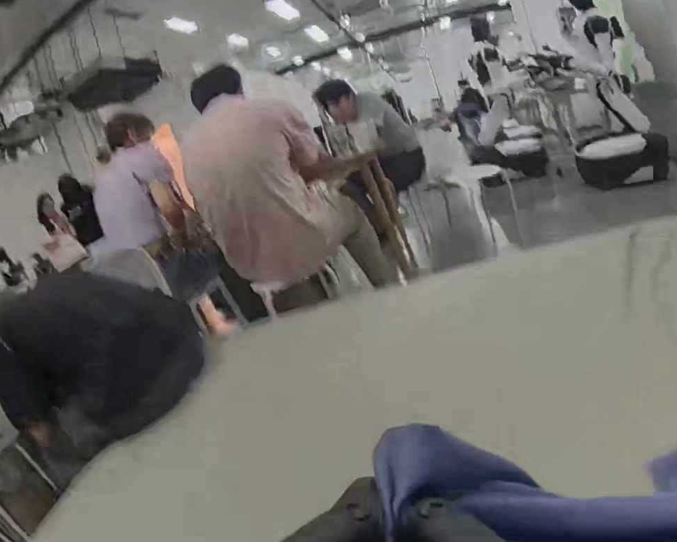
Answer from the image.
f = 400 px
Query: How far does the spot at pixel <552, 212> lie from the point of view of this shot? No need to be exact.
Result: around 2.37 metres
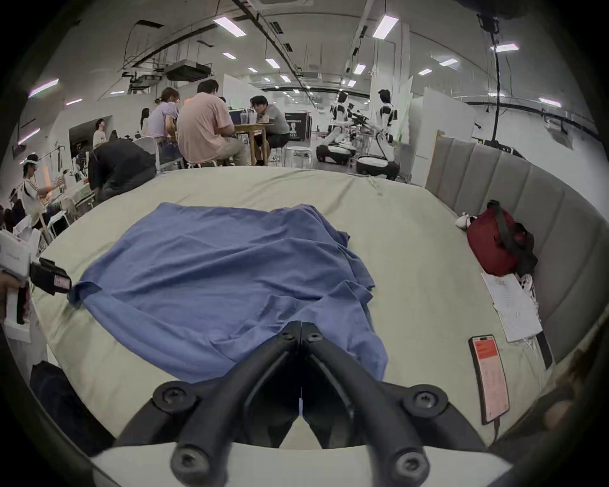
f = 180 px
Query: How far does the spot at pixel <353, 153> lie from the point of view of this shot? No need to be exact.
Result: around 3.50 metres
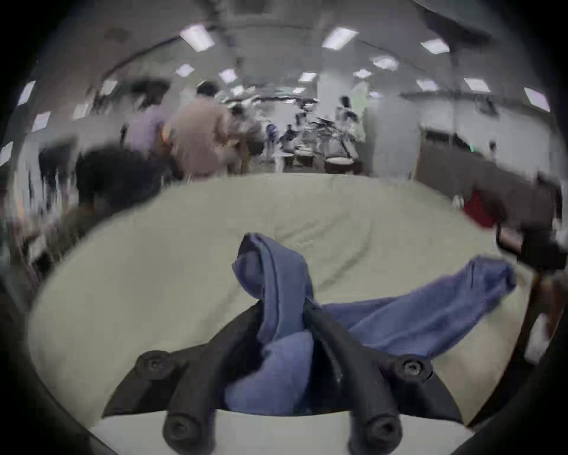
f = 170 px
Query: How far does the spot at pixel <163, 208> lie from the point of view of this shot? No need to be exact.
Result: around 0.58 metres
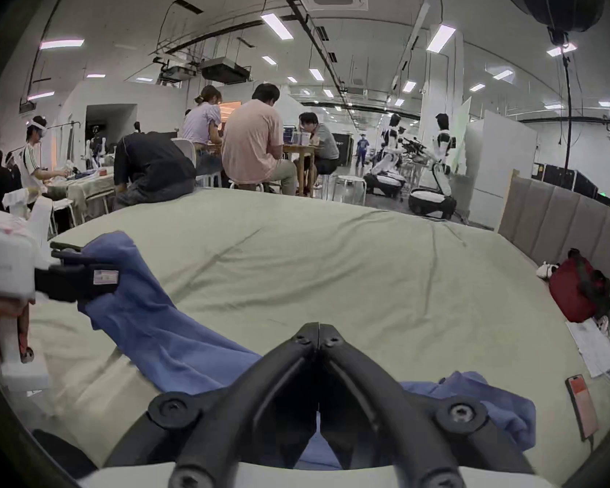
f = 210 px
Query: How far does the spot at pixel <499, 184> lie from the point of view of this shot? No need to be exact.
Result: around 2.00 metres
